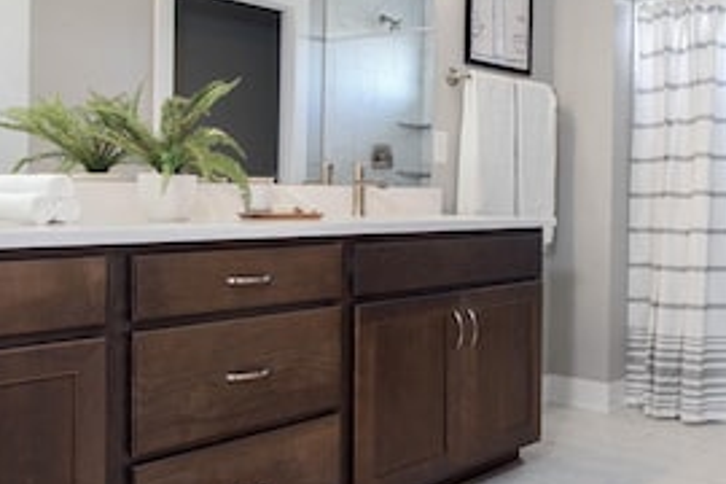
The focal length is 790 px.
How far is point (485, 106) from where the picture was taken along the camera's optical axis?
3.02 meters

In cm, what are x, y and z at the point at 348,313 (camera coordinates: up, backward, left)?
(-18, -206, 2)

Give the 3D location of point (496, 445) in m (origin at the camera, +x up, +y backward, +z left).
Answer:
(-0.63, -2.48, -0.43)

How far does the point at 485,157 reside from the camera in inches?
119

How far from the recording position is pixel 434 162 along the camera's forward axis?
120 inches

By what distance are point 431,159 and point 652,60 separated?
115 centimetres

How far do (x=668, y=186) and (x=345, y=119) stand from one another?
1.47 meters

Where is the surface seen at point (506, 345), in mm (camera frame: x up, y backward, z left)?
(-329, -2512, -473)

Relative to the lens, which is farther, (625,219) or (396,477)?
(625,219)

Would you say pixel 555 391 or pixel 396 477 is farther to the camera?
pixel 555 391

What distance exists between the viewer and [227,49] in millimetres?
2453

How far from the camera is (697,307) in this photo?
123 inches

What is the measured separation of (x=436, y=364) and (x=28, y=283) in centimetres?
113

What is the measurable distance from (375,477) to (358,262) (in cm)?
57

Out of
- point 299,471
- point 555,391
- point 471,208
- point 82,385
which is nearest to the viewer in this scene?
point 82,385

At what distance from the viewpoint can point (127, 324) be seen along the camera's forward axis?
1667mm

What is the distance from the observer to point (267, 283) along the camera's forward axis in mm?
1889

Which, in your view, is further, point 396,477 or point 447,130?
point 447,130

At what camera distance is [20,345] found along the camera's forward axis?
1.54 metres

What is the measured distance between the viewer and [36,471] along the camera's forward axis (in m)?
1.57

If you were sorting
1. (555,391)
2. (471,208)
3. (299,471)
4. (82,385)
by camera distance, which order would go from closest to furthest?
1. (82,385)
2. (299,471)
3. (471,208)
4. (555,391)

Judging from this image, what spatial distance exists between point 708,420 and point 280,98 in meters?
2.16

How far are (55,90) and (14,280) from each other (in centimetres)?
77
